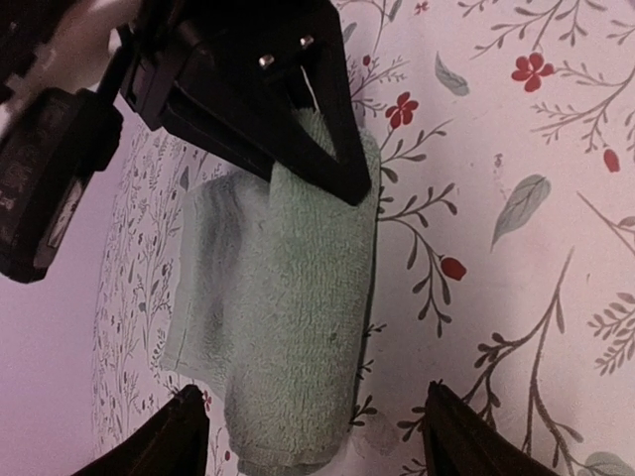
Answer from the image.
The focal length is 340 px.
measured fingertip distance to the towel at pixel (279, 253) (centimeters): 5.1
